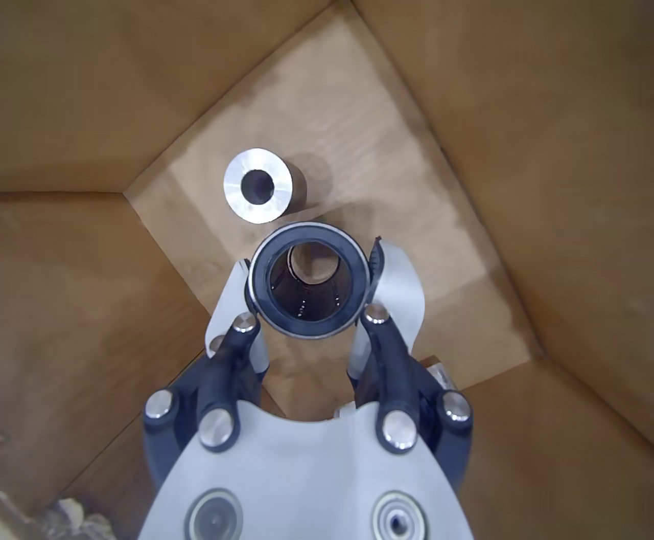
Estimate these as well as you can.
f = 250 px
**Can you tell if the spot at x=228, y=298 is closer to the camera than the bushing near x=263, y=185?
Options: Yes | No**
Yes

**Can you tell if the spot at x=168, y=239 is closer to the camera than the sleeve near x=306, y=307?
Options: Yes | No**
No

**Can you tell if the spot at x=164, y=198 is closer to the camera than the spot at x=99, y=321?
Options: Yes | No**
No

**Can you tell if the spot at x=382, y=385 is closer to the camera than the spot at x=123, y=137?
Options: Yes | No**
Yes

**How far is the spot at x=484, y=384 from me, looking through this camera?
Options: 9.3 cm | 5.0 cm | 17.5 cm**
17.5 cm

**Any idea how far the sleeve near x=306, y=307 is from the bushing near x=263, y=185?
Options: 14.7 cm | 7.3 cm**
7.3 cm

